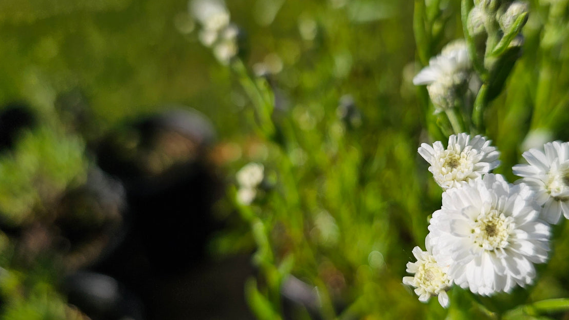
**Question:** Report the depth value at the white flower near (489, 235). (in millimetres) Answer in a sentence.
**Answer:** The camera is 102 mm from the white flower near (489, 235).

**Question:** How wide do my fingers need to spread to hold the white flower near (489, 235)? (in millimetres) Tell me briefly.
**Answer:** About 17 mm, judging by the image.

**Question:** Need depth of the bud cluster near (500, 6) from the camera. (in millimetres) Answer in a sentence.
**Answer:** The depth is 113 mm.

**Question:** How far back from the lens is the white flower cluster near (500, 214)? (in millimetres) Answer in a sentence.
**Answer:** I'd say 101 mm.

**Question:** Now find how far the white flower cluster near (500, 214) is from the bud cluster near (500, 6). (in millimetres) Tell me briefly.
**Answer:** Approximately 33 mm.

